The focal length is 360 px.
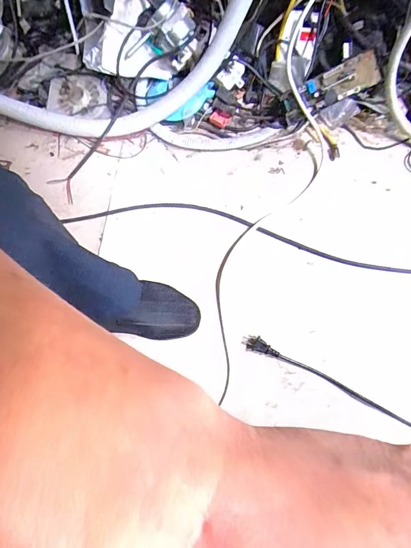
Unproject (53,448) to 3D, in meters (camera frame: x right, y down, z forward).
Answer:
(-0.033, 0.038, 0.079)

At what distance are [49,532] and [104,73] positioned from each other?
0.794 meters

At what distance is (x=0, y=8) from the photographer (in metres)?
0.689

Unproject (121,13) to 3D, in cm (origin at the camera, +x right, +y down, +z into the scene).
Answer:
(-15.9, -49.1, 68.6)

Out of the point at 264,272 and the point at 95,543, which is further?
the point at 264,272

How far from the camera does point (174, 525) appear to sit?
75 mm

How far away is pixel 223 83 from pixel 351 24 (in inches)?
10.07

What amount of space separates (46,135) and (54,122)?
30 millimetres

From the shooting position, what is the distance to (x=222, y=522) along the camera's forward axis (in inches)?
3.06

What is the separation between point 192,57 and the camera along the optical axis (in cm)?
70.1

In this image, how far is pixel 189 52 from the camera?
695 mm

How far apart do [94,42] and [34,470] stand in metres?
0.765

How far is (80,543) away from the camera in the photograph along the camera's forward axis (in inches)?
2.77

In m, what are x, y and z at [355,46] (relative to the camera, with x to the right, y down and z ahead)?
(0.270, -0.410, 0.654)

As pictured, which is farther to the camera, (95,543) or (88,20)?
(88,20)

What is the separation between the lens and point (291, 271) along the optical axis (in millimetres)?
705

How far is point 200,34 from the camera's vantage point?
2.276ft

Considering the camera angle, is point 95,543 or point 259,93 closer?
point 95,543

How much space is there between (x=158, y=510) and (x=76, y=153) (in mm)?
762

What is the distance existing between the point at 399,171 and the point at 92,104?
641 millimetres

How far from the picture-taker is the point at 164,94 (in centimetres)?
70.0
